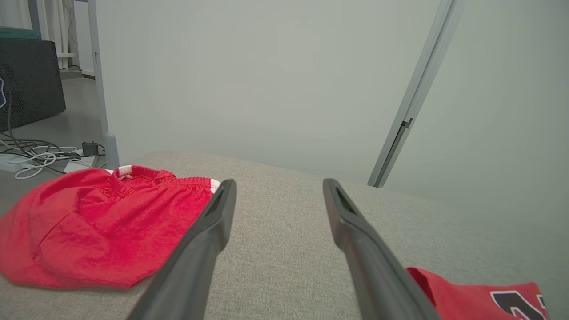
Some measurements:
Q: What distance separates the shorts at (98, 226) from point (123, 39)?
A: approx. 70.3cm
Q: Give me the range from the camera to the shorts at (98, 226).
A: approx. 21.8cm
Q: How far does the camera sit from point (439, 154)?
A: approx. 74.7cm
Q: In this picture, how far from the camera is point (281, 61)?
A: approx. 65.3cm
